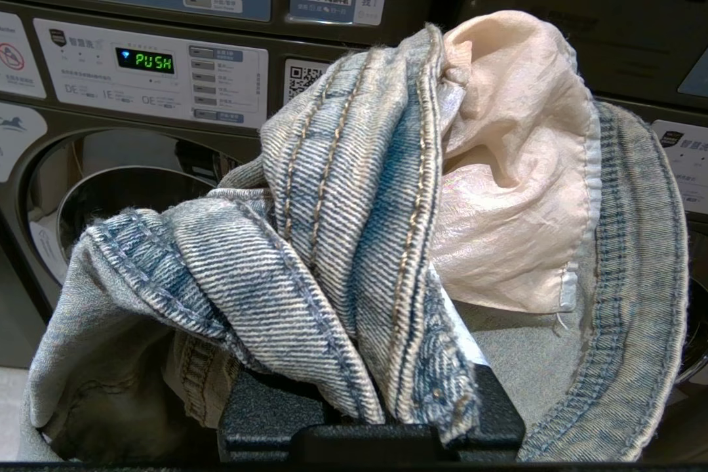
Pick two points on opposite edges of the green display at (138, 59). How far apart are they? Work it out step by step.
True size ≈ 6.9 cm
Opposite edges: (117, 56), (173, 64)
Apparent size = √((173 - 117)² + (64 - 56)²) = 57 px
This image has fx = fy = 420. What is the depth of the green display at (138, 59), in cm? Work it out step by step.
Distance = focal length · true size / apparent size = 420 · 6.9 / 57 = 50.8 cm
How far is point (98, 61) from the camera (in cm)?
51.3
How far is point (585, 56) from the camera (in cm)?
43.1
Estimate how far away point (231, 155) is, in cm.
59.5
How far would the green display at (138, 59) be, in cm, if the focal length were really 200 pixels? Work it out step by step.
Distance = focal length · true size / apparent size = 200 · 6.9 / 57 = 24.2 cm
